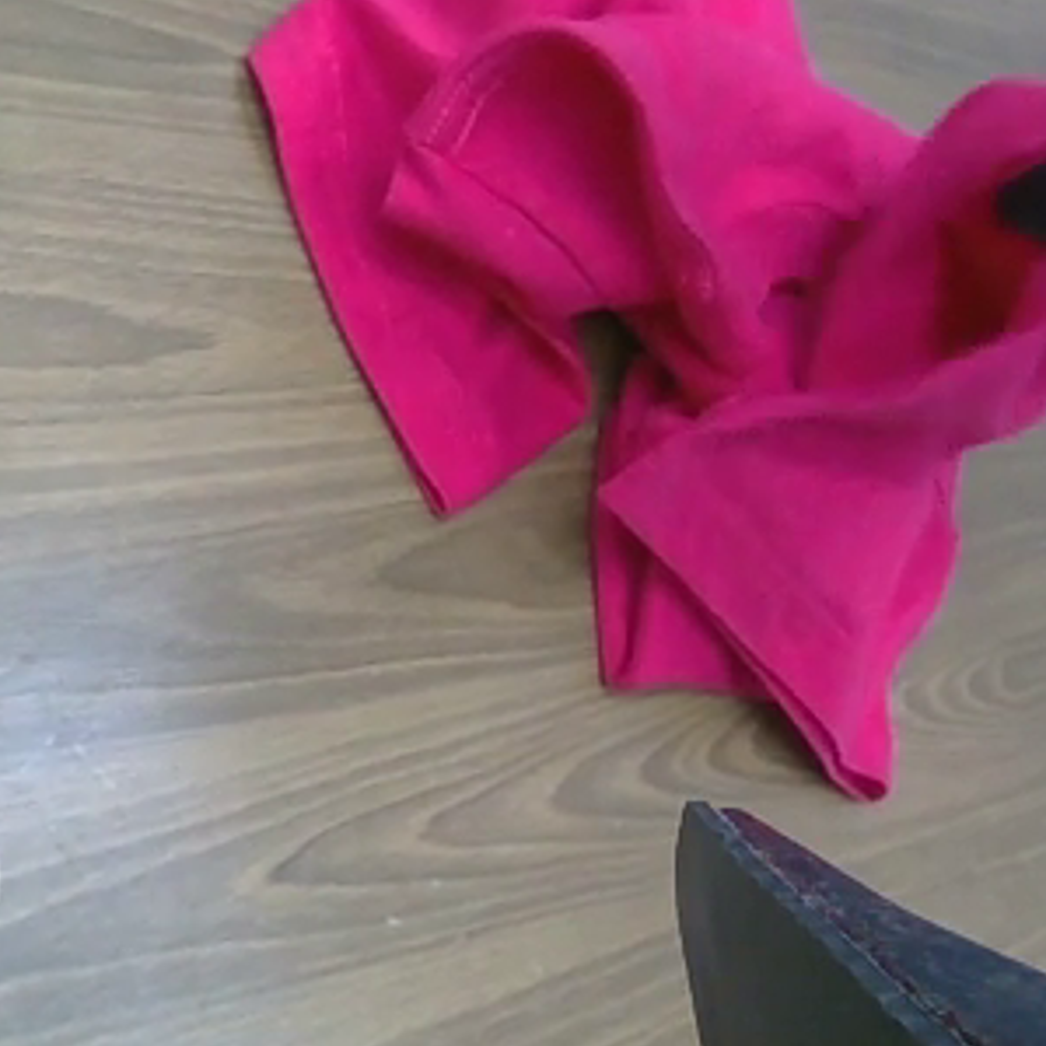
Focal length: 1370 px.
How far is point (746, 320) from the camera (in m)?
0.347
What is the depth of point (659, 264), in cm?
34.5
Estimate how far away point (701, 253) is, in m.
0.331
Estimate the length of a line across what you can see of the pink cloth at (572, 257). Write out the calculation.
True span ≈ 21.2 cm
Endpoints: (275, 124), (984, 442)
Span in the image = √((984 − 275)² + (442 − 124)²) = 777 px
